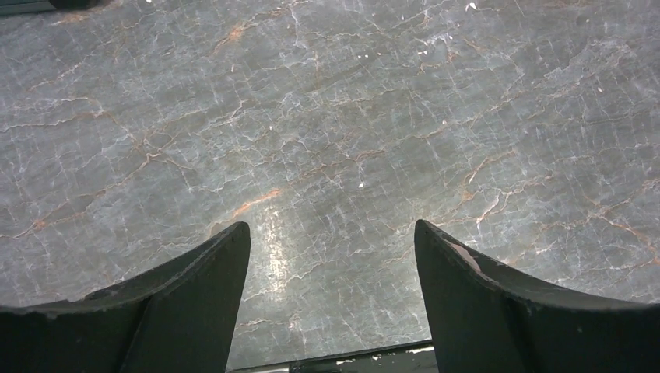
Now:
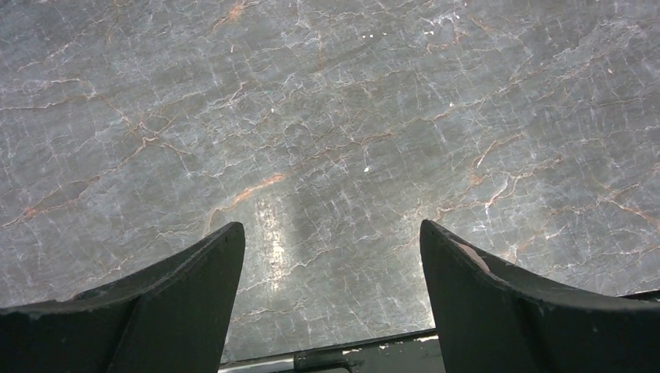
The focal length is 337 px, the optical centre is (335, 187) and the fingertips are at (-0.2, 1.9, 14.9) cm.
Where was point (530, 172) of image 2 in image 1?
[521, 189]
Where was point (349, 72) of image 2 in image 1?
[344, 91]
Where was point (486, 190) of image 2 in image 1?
[477, 206]
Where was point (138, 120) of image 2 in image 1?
[143, 136]
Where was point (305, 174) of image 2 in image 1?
[301, 189]
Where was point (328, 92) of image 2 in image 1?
[324, 110]
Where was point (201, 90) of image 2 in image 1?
[203, 108]
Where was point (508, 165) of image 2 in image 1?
[499, 182]
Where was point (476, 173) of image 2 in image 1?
[468, 189]
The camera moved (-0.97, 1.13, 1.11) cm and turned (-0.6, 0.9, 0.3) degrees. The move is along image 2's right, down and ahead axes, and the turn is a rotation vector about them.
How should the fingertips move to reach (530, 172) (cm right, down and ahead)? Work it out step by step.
Same point in image 1: (521, 189)
Lens distortion: small
Corrected for the turn = (521, 189) rotated by (0.6, -0.9, -0.3) degrees = (514, 185)
Shift in x = 514 - 530 = -16 px
Pixels from centre = 514 - 335 = 179 px
Depth = (focal length · move right - pixels from centre · move ahead) / shift = (337 · (-0.97) - 179 · 1.11) / (-16) = (-326.89 - 198.69) / (-16) = -525.58 / (-16) = 32.8 cm
Right of the camera ≈ 19.1 cm
Down from the camera ≈ -1.4 cm
From the fingertips = (right, down, depth) - fingertips = (19.1, -1.4, 32.8) - (-0.2, 1.9, 14.9) = (19.3, -3.3, 17.9) cm
If I closed now, would that point be between the fingertips? no
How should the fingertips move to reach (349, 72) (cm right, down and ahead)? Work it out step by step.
Same point in image 1: (344, 91)
Lens distortion: small
Corrected for the turn = (344, 91) rotated by (0.6, -0.9, -0.3) degrees = (338, 87)
Shift in y = 87 - 72 = 15 px
Pixels from centre = 87 - 187 = -100 px
Depth = (focal length · move down - pixels from centre · move ahead) / shift = (337 · 1.13 - (-100) · 1.11) / 15 = (380.81 - (-111)) / 15 = 491.81 / 15 = 32.8 cm
Right of the camera = (x - centre x) · depth / focal length = (349 - 335) · 32.8 / 337 = 1.4 cm
Down from the camera = (y - centre y) · depth / focal length = (72 - 187) · 32.8 / 337 = -11.2 cm
From the fingertips = (right, down, depth) - fingertips = (1.4, -11.2, 32.8) - (-0.2, 1.9, 14.9) = (1.6, -13.1, 17.9) cm
If I closed now, would that point be between the fingertips? no
